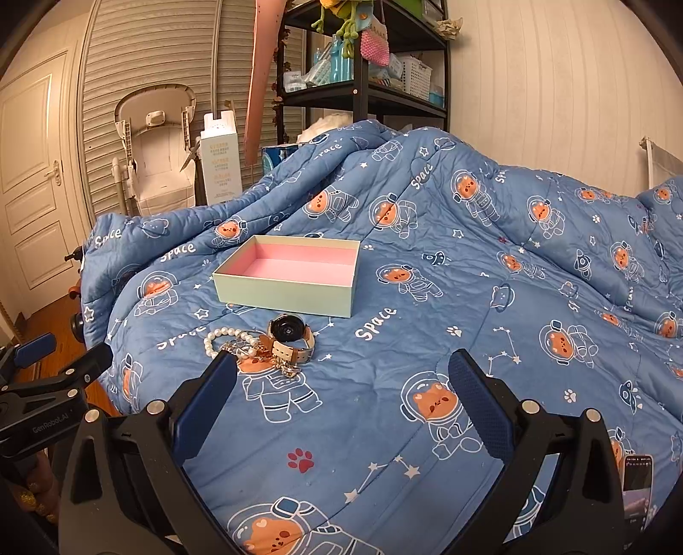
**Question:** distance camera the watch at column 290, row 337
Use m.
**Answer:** around 0.304 m

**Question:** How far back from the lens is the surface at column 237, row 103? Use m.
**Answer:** around 1.359 m

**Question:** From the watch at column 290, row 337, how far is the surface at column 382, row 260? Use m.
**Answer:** around 0.248 m

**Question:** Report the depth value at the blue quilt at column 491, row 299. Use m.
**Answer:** around 0.364 m

